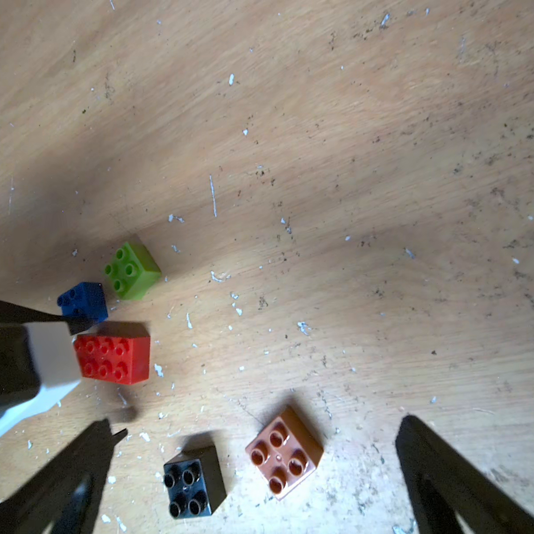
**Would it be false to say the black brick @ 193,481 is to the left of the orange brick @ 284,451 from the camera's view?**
no

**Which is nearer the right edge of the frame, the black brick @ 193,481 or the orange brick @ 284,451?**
the orange brick

